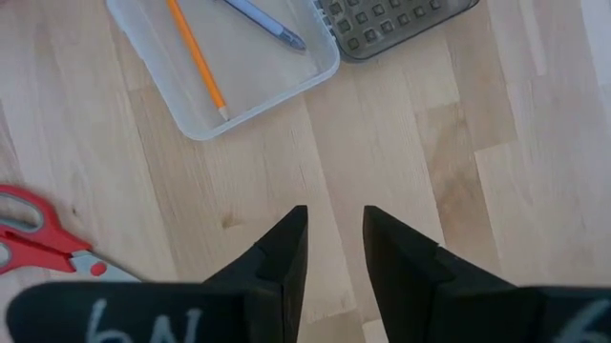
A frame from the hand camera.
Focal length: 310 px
Query: If the picture were rotated 90 degrees to the left, would the scissors seen at (39, 244) sit above or below the blue pen seen at (265, 22)?
Result: Below
Query: If the blue pen seen at (265, 22) and the scissors seen at (39, 244) were swept leftward together in the camera's view, which of the scissors seen at (39, 244) or the blue pen seen at (265, 22) would be at the back, liable to be bumped from behind?
Result: The blue pen
Query: In the camera view, which side of the orange pencil seen at (208, 76), right or left, faces toward the gripper?
Result: Right
Query: If you guide a person sharing the camera's view toward the orange pencil seen at (208, 76) by clock directions, with 12 straight ahead, is it closer to 3 o'clock or 9 o'clock?
Result: 9 o'clock
